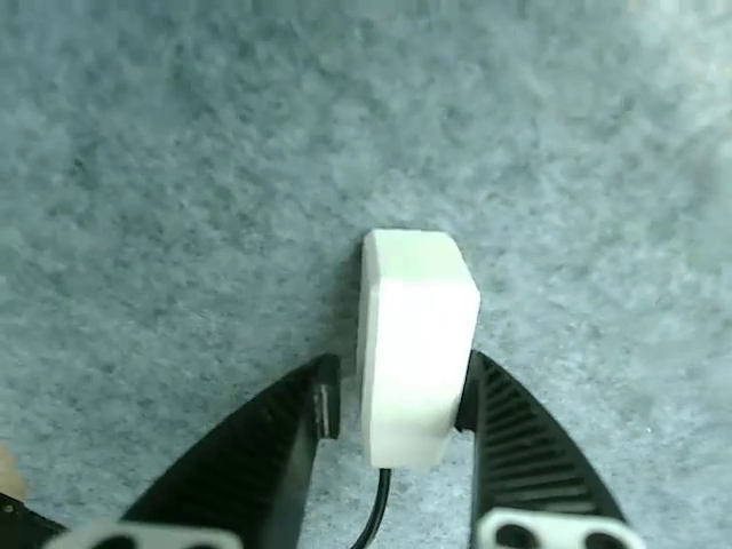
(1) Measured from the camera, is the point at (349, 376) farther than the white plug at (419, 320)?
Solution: yep
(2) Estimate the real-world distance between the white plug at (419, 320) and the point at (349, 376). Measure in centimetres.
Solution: about 5.5 centimetres
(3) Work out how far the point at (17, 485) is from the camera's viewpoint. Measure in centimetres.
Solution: about 17.2 centimetres
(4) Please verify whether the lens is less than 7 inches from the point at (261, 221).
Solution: yep
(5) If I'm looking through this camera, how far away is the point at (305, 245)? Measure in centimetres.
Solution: about 12.2 centimetres
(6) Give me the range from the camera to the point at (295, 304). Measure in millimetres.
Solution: about 132 millimetres
